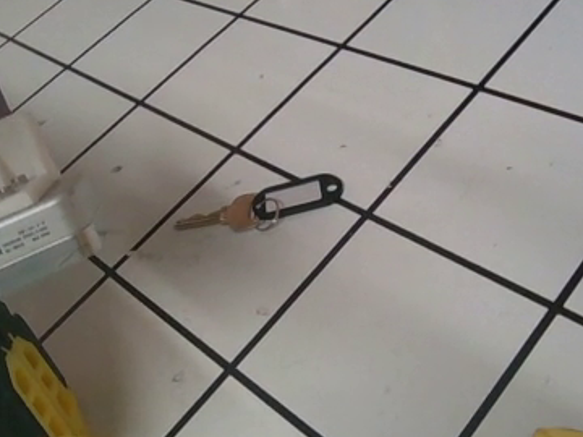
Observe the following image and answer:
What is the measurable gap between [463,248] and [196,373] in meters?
0.133

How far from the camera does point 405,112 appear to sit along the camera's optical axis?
35.4cm

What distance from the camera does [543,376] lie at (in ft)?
0.794

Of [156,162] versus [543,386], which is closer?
[543,386]

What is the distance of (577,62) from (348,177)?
13.7cm

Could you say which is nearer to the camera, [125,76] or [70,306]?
[70,306]

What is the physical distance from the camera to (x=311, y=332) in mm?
285

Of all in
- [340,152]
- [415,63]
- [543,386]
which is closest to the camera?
[543,386]

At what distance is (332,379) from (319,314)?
0.033 m

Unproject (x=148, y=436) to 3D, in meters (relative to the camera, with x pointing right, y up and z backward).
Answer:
(-0.062, -0.095, -0.276)

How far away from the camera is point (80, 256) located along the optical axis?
210mm

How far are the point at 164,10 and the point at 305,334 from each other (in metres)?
0.326

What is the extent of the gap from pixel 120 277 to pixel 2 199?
0.144 meters

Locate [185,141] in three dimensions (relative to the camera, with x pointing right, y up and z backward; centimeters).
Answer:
(-6.5, 4.7, -39.6)

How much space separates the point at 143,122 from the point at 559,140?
0.834ft

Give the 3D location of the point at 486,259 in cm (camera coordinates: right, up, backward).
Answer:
(8.6, -1.8, -28.1)

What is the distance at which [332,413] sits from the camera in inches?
10.15

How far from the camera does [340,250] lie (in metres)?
0.308

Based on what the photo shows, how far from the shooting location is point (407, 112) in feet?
1.159

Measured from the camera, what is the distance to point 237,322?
11.80 inches

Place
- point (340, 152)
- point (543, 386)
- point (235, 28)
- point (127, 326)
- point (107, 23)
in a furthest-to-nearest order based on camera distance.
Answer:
point (107, 23) → point (235, 28) → point (340, 152) → point (127, 326) → point (543, 386)

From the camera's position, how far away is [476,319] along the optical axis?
10.41 inches

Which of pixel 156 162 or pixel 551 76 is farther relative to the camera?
pixel 156 162
